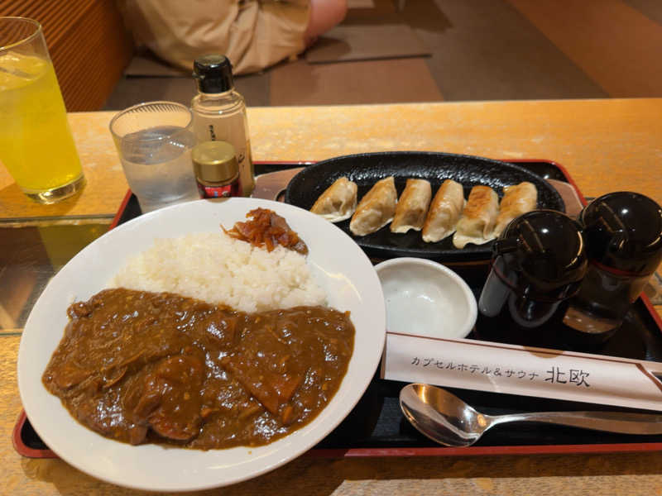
In the real scene, the black oval hot plate at (414,169) and the glass of water at (156,153) are separated by 25.4 cm, point to point.
The real-world distance between the curry rice dish at (196,368) and the black bottle cap at (544,253) is approximately 23.4 cm.
By my estimate, the black bottle cap at (544,253) is 36.8 cm from the camera.
